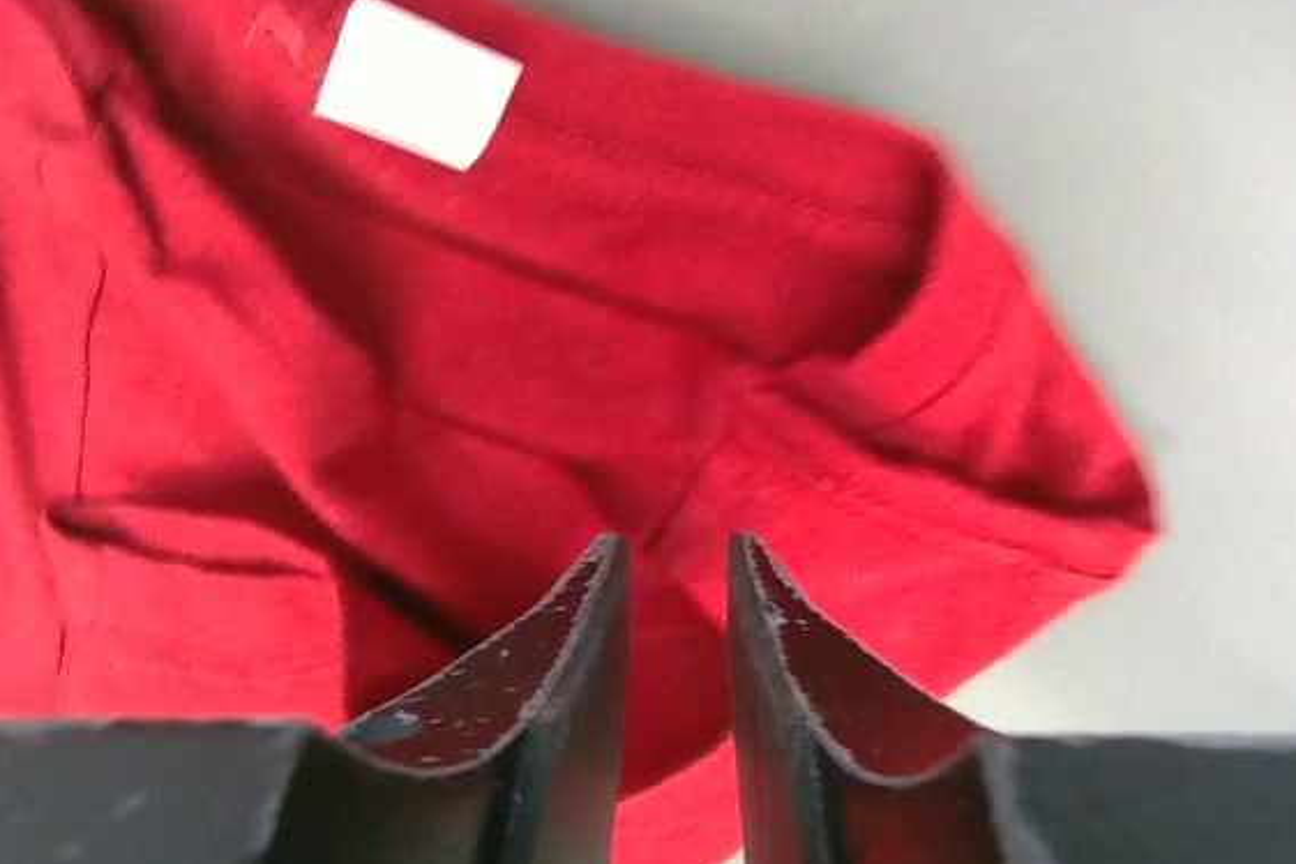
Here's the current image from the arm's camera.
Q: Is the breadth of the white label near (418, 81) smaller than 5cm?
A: Yes
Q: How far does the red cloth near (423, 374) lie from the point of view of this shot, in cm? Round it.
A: 18
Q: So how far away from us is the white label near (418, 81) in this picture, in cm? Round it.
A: 14
